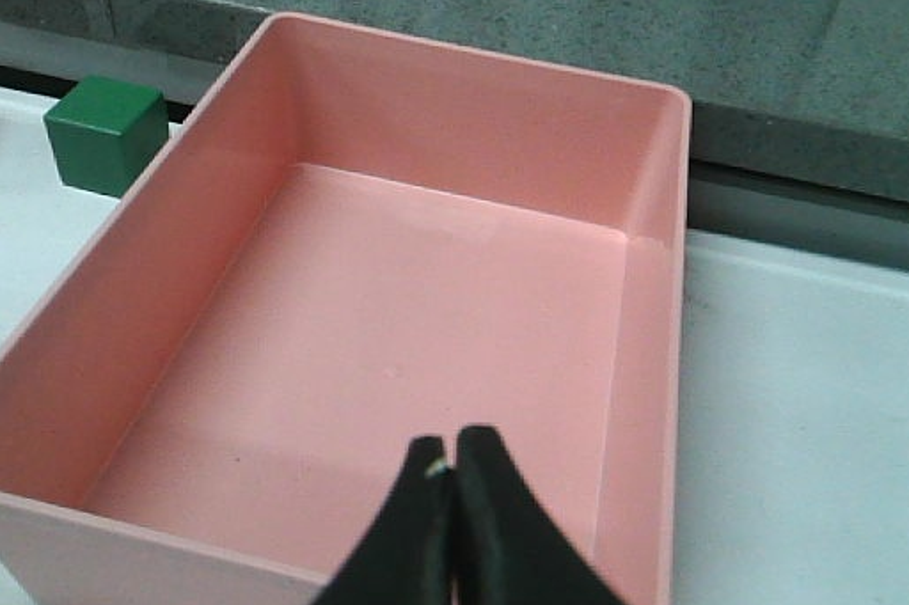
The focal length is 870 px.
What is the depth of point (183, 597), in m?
0.297
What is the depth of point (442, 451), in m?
0.107
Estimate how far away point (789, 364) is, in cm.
48.1
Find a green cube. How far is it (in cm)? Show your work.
Pixel: (107, 128)
Opposite edges: (91, 191), (116, 80)
Span in pixels = √((116 − 91)² + (191 − 80)²) = 114 px
Actual span ≈ 6.8 cm
Distance from the camera = focal length × actual span / span in pixels = 870 × 6.8 / 114 = 51.9 cm
